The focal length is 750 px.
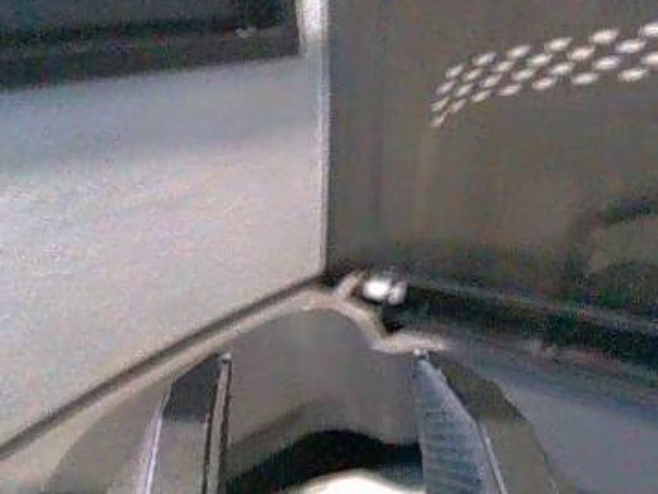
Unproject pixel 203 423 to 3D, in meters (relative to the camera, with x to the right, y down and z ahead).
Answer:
(-0.015, 0.021, 0.085)

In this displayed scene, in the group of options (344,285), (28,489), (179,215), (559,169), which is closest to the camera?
(28,489)

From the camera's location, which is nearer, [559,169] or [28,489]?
[28,489]

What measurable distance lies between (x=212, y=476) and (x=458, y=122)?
1.217 feet

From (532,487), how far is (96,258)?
1.648ft

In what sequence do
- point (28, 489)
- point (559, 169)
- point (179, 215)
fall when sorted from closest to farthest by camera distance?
1. point (28, 489)
2. point (559, 169)
3. point (179, 215)

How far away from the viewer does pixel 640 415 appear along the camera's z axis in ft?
1.196

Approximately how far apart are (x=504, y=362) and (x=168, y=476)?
1.158 feet

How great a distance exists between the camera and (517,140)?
0.407 m

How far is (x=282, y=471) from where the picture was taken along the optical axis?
17.99 inches

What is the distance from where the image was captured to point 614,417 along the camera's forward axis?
1.227ft

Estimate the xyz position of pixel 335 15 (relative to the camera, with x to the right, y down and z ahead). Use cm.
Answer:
(0.3, -14.3, 46.7)

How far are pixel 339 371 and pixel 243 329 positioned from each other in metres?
0.065

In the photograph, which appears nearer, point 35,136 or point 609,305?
point 609,305

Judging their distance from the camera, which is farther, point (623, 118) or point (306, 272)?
point (306, 272)

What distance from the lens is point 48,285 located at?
51.6cm

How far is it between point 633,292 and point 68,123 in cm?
37.8

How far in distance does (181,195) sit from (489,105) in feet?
0.897

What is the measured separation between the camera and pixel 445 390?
3.85 inches

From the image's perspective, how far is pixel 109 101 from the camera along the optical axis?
53.8 cm

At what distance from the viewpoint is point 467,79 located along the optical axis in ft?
1.372

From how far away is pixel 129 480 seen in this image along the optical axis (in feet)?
0.251

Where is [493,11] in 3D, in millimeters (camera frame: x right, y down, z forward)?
(85, -122, 402)
